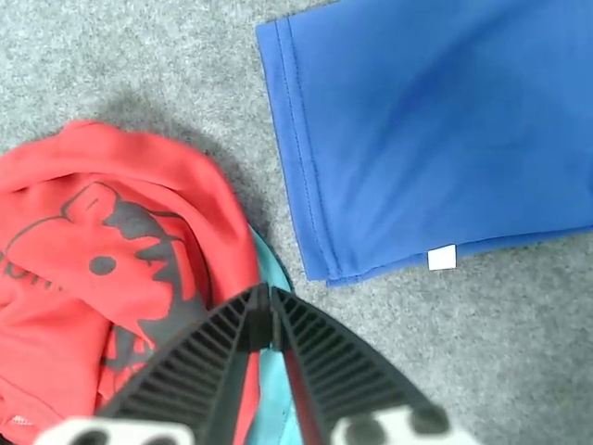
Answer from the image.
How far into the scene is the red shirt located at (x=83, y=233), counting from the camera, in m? around 0.192 m
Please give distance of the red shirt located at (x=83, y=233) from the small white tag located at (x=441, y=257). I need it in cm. around 18.3 cm
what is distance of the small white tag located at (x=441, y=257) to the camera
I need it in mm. around 233 mm
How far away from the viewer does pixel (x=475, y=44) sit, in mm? around 216 mm
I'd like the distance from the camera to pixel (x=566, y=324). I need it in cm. around 22.9 cm
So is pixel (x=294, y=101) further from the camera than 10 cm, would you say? yep
